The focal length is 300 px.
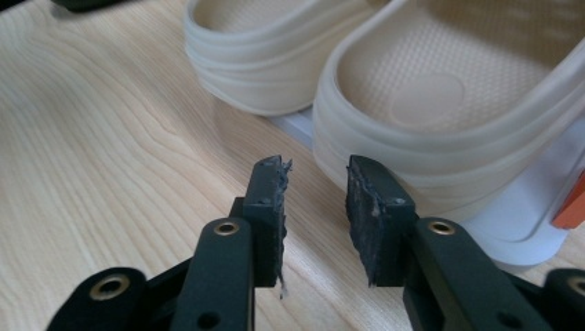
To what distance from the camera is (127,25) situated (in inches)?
10.98

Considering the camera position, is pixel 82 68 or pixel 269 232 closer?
pixel 269 232

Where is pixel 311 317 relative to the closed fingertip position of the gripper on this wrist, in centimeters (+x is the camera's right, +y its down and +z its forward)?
(-0.1, 5.6, 1.3)

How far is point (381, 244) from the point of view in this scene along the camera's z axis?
0.246 ft

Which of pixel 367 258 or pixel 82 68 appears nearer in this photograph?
pixel 367 258

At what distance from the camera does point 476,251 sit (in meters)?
0.064

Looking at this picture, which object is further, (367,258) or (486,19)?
(486,19)

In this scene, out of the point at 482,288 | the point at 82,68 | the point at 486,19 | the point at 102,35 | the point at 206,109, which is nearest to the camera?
the point at 482,288

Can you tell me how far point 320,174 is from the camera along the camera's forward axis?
0.164 m

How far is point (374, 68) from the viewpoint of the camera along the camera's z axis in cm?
13.6

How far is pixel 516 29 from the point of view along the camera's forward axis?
15.3 cm

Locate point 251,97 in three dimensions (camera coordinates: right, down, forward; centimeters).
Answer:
(-2.1, -3.6, 15.7)

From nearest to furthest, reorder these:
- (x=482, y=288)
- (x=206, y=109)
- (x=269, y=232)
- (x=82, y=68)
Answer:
1. (x=482, y=288)
2. (x=269, y=232)
3. (x=206, y=109)
4. (x=82, y=68)

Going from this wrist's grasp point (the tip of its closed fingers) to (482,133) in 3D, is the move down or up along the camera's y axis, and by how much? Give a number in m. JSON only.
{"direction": "up", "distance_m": 0.018}

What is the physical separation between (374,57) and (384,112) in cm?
2.7

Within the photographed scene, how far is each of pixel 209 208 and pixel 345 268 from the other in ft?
0.252

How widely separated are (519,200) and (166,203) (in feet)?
0.572

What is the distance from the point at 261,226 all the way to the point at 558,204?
132 mm

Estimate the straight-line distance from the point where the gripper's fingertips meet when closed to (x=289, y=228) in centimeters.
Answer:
4.4

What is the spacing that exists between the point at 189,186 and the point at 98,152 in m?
0.075

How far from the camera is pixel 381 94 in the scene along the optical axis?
0.133 metres

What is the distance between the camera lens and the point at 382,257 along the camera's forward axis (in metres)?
0.077

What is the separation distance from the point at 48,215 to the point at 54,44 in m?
0.194

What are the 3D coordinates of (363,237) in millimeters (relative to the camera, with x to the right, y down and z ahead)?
(21, 21, 86)

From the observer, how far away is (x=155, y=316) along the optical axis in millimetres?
62

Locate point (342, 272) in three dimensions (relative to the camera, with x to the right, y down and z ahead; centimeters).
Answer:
(2.3, 4.7, 13.4)

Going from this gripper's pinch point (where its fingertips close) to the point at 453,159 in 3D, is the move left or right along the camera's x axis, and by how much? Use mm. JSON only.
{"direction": "right", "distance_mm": 42}
